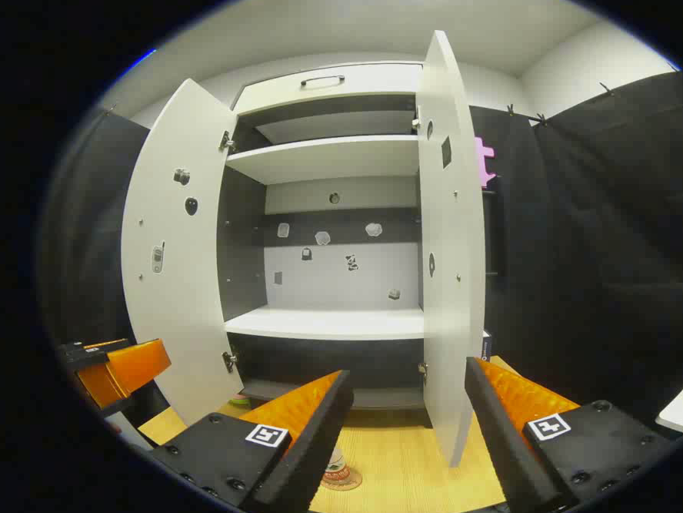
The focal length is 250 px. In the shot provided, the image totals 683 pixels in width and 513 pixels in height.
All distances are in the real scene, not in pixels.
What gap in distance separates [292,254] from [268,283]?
142 millimetres

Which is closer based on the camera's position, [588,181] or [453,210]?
[453,210]

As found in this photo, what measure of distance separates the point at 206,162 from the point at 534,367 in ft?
4.892

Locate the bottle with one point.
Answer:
[335,467]

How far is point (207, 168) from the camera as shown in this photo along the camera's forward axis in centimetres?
48.1

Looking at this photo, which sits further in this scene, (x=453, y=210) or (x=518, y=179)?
(x=518, y=179)

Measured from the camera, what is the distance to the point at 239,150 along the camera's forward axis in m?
0.602

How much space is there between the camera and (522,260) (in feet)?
2.651

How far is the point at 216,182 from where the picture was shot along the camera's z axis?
0.528 metres

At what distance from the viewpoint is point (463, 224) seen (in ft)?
0.746

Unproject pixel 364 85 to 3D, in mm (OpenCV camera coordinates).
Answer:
(26, -519, 507)

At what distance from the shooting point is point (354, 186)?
2.540ft

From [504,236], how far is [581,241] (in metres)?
0.380

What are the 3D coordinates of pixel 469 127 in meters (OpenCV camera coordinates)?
(0.132, -0.169, 0.211)

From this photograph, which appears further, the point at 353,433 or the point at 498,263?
the point at 498,263

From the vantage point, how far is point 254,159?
582 mm

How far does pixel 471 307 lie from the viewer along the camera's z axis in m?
0.211

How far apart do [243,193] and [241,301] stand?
350 mm
